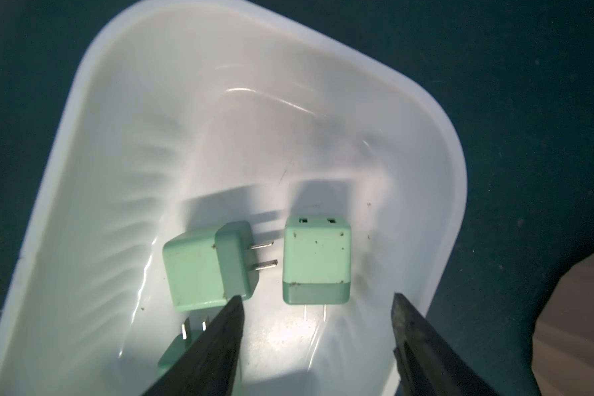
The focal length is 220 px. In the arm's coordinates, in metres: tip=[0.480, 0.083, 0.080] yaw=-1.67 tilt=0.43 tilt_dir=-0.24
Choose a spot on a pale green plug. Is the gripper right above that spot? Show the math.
Pale green plug: pixel (316, 264)
Spot straight below the gripper: (317, 277)
Offset right in the picture ~ -0.001 m
Offset up in the picture ~ 0.007 m
Picture right, in the arm's axes = (cos(yaw), sin(yaw)) = (cos(-1.67), sin(-1.67)) = (-0.099, -0.995)
Picture up, in the arm's axes = (-sin(yaw), cos(yaw)) = (0.995, -0.099)
Move = offset right * picture right + offset up * picture up = -0.001 * (-0.099, -0.995) + 0.007 * (0.995, -0.099) = (0.007, 0.000) m
Goal = tip + move = (0.480, 0.083) + (0.007, 0.000) = (0.487, 0.083) m
Length of the move = sqrt(0.007**2 + 0.000**2) = 0.007 m
Lined up (within 0.02 m)? 0.007 < 0.02, so yes
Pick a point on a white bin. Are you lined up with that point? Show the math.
White bin: pixel (228, 117)
Spot straight below the gripper: (317, 277)
Offset right in the picture ~ -0.059 m
Offset up in the picture ~ 0.092 m
Picture right, in the arm's axes = (cos(yaw), sin(yaw)) = (cos(-1.67), sin(-1.67)) = (-0.099, -0.995)
Picture up, in the arm's axes = (-sin(yaw), cos(yaw)) = (0.995, -0.099)
Move = offset right * picture right + offset up * picture up = -0.059 * (-0.099, -0.995) + 0.092 * (0.995, -0.099) = (0.097, 0.050) m
Goal = tip + move = (0.480, 0.083) + (0.097, 0.050) = (0.577, 0.133) m
Length of the move = sqrt(0.097**2 + 0.050**2) = 0.109 m
Lined up (within 0.02 m)? 0.109 >= 0.02, so no
